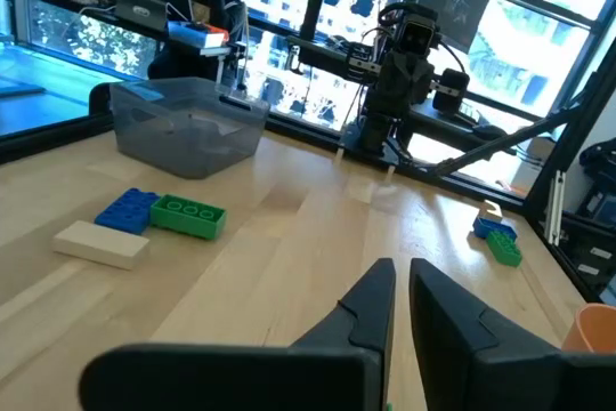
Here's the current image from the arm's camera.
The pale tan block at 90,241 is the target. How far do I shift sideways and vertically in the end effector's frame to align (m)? You'd move 0.246 meters to the left and 0.079 meters down.
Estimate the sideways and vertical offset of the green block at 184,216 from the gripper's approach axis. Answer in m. To center the green block at 184,216 on the tool axis, the gripper moves 0.191 meters to the left and 0.078 meters down.
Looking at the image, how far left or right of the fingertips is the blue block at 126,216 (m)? Roughly 0.236 meters to the left.
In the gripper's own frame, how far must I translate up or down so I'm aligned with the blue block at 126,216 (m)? In gripper coordinates, the vertical correction needed to align with the blue block at 126,216 is 0.070 meters down.
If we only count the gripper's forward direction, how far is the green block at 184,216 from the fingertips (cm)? Approx. 24.6 centimeters.
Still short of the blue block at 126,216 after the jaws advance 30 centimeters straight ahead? no
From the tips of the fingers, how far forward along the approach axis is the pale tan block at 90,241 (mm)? Estimated 189 millimeters.
